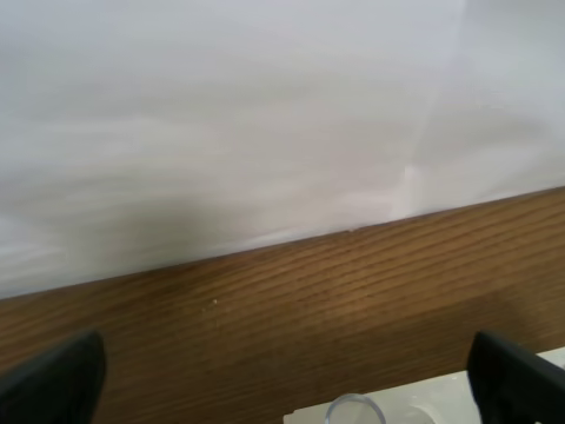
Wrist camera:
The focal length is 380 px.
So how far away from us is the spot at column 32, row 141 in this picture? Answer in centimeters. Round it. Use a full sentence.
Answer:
Seen from the camera, the spot at column 32, row 141 lies at a depth of 19cm.
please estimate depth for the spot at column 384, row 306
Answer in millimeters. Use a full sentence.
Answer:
Measured from the camera, the spot at column 384, row 306 is 264mm away.
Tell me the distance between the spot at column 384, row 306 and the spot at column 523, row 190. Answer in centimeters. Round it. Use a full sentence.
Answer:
The 3D distance between the spot at column 384, row 306 and the spot at column 523, row 190 comes to 18cm.
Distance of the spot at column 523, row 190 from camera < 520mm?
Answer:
Yes.
